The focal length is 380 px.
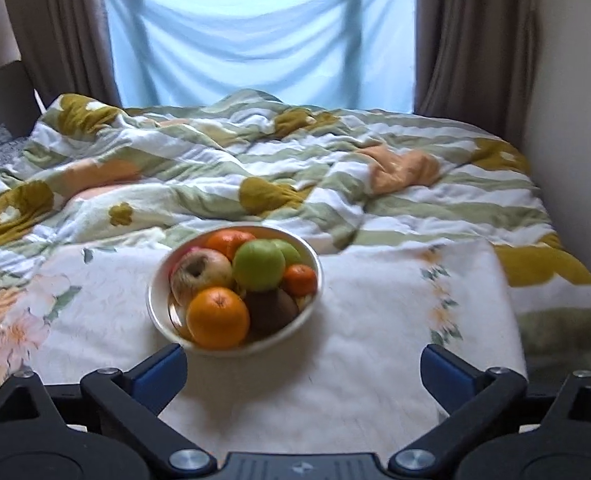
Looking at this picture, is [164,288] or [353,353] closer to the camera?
[353,353]

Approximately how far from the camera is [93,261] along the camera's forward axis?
49.2 cm

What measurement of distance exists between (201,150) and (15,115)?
1022 millimetres

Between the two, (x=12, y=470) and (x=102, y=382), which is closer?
(x=12, y=470)

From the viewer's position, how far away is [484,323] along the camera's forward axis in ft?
1.232

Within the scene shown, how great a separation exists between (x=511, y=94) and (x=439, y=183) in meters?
0.621

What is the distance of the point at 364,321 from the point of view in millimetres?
396

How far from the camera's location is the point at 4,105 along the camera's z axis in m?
1.203

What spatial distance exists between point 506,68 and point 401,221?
85.2cm

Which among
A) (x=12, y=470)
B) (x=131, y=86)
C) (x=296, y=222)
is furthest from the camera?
(x=131, y=86)

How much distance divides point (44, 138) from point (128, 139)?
0.365 meters

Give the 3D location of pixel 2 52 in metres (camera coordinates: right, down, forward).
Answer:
(-1.291, -0.844, 1.171)

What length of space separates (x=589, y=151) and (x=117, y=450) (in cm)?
111.1

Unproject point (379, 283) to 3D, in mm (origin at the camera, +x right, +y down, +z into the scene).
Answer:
(98, 50, 438)

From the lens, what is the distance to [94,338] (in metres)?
0.388

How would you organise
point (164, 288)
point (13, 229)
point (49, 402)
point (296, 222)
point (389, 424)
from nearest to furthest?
point (49, 402) → point (389, 424) → point (164, 288) → point (296, 222) → point (13, 229)

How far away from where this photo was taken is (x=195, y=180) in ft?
3.085

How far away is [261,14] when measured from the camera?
1.327 m

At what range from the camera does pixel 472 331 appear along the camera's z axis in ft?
1.222

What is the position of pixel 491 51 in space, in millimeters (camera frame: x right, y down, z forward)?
(697, -687, 1132)

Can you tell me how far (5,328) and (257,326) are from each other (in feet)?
1.146

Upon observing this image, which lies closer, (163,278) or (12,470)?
(12,470)

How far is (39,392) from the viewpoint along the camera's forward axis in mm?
69
